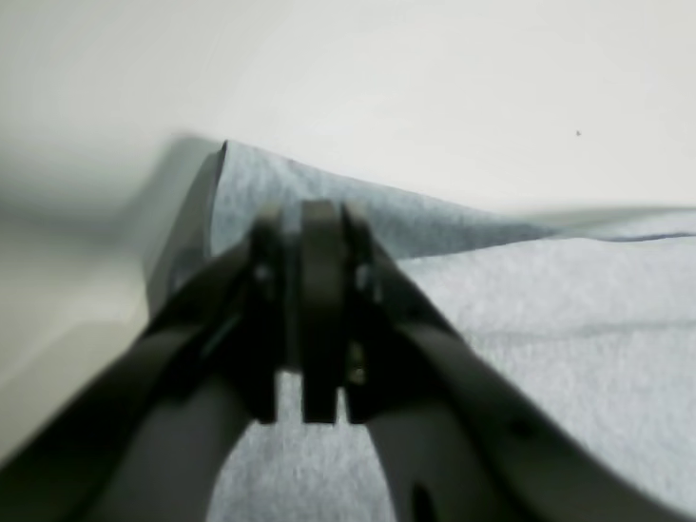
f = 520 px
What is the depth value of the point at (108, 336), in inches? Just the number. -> 9.0
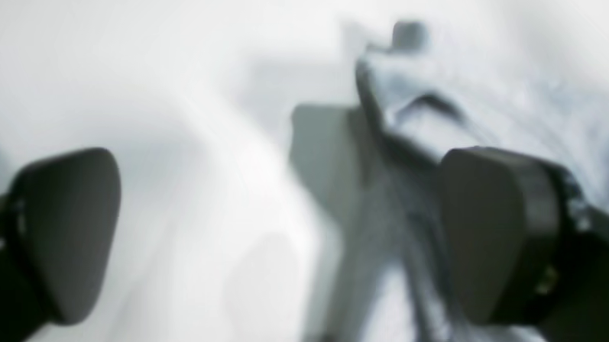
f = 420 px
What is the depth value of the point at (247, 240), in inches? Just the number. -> 7.1
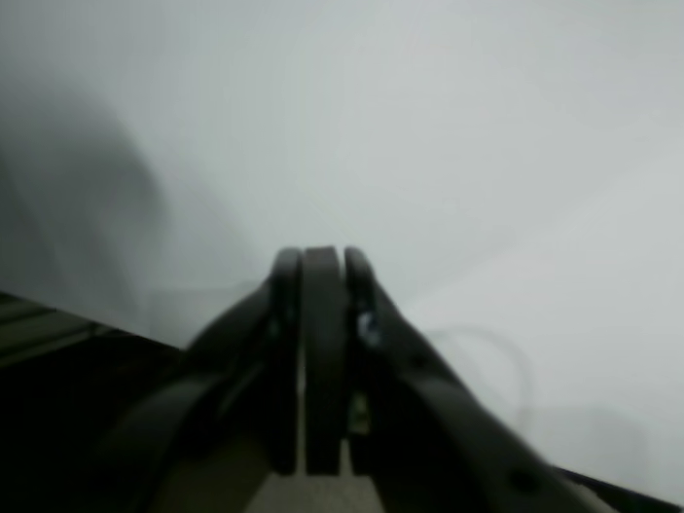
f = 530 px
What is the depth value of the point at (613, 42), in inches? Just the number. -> 7.5
